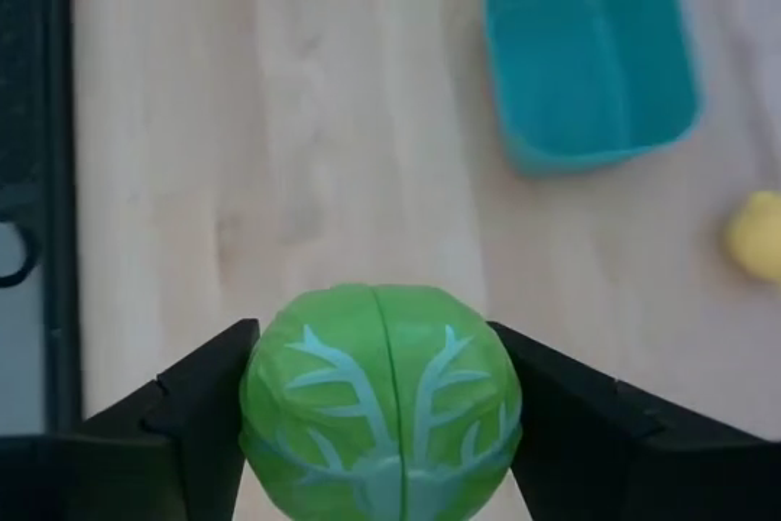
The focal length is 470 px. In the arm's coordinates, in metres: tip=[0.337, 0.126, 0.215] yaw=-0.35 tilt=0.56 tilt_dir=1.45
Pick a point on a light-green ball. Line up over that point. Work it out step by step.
Light-green ball: at (382, 398)
Where the gripper would land: (376, 346)
Gap right in the picture ≈ 0.003 m
Gap up in the picture ≈ -0.008 m
Picture right, in the arm's axes = (cos(yaw), sin(yaw)) = (cos(-0.35), sin(-0.35)) = (0.939, -0.343)
Picture up, in the arm's axes = (-sin(yaw), cos(yaw)) = (0.343, 0.939)
Move = gap right × picture right + gap up × picture up = 0.003 × (0.939, -0.343) + (-0.008) × (0.343, 0.939) = (0.000, -0.009) m
New position = tip + move = (0.337, 0.126) + (0.000, -0.009) = (0.337, 0.117) m
Length of the move = √(0.000² + (-0.009)²) = 0.009 m
Lined up already (within 0.02 m)? 0.009 < 0.02, so yes
